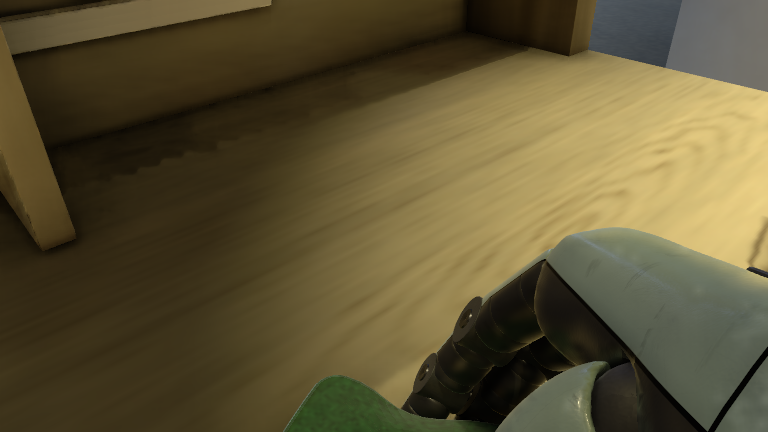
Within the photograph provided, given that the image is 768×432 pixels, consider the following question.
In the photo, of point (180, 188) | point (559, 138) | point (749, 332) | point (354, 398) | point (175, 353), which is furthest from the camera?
point (559, 138)

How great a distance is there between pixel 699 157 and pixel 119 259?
36.3 cm

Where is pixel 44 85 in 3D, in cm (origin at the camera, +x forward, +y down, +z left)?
(39.1, -8.8, 23.0)

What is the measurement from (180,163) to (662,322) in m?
0.358

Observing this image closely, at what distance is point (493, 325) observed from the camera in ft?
0.522

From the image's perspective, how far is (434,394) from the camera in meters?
0.180

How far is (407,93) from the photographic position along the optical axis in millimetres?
493

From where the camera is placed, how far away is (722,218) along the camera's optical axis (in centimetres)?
32.3

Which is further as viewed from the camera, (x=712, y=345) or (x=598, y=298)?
(x=598, y=298)

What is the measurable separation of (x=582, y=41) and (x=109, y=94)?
43.6 cm

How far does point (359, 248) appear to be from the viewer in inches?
11.93

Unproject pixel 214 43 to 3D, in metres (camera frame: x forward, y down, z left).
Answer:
(0.461, -0.137, 0.135)

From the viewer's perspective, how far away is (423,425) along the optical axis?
175 mm

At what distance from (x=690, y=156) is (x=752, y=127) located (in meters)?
0.080

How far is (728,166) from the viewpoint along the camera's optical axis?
14.75 inches

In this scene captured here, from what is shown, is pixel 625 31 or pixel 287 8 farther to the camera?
pixel 625 31

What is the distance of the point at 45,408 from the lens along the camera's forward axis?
0.716 ft

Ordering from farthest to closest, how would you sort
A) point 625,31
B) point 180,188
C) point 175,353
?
1. point 625,31
2. point 180,188
3. point 175,353

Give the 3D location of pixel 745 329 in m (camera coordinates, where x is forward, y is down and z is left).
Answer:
(0.067, 0.013, -0.042)

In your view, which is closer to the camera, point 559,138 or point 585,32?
point 559,138

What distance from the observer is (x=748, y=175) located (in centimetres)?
36.4

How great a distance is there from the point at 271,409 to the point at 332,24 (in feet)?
1.312

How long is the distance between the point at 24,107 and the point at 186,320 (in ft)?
0.417
